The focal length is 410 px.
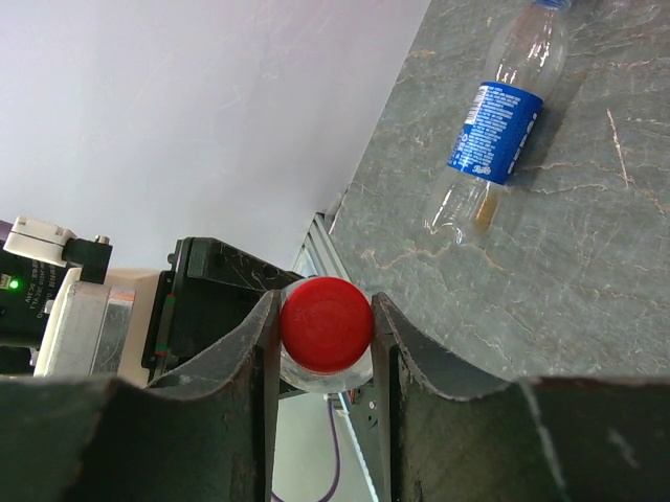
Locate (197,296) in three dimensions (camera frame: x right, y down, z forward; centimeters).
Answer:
(-7.0, 2.3, 21.2)

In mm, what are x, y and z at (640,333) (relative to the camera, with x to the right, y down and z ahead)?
(199, 52, 264)

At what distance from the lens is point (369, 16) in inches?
24.03

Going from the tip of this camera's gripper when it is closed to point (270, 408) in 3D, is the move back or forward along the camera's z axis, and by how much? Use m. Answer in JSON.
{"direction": "back", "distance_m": 0.039}

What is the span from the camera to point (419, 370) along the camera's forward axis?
8.0 cm

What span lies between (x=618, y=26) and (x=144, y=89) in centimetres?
56.9

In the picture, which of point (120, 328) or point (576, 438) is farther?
point (120, 328)

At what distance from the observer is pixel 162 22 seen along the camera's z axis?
551mm

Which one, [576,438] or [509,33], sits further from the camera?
[509,33]

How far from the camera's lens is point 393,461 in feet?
0.321

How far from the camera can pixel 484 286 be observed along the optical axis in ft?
1.272

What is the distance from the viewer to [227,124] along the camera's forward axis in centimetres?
65.0

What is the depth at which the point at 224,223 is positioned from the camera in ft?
2.447

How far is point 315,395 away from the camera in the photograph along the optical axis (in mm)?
656

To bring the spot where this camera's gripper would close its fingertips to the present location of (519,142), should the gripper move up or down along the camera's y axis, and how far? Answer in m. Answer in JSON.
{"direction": "up", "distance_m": 0.111}

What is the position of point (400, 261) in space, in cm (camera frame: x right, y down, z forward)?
(8.4, 1.2, 51.6)

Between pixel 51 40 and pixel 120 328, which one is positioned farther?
pixel 51 40

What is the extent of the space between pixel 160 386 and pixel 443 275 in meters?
0.398

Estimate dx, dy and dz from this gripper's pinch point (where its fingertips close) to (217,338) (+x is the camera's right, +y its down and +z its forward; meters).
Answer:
(-0.061, 0.029, 0.074)

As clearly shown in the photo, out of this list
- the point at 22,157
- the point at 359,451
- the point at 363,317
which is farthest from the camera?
the point at 22,157

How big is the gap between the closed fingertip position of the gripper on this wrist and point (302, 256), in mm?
666

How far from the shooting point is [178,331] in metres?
0.203

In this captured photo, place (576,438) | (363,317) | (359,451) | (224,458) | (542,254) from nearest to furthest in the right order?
(576,438) → (224,458) → (363,317) → (542,254) → (359,451)

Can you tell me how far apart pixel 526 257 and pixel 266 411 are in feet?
1.021

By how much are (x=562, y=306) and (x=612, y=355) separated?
0.161 feet

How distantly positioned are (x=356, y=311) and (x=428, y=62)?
0.495 m

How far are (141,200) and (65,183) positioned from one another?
11.1cm
